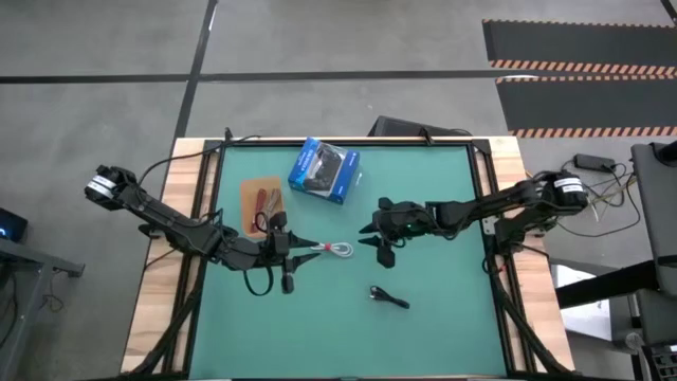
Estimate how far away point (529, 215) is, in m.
0.813
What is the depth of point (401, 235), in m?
0.846
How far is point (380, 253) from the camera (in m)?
0.827
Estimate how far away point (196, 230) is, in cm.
71.7
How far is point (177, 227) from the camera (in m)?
0.704
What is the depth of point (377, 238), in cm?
86.5
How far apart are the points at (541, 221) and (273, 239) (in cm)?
62.4
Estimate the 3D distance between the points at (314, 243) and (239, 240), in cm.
19.6
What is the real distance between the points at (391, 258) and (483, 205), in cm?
24.9
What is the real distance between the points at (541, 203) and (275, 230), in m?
0.552
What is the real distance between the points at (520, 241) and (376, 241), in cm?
39.4
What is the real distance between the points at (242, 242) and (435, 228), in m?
0.430
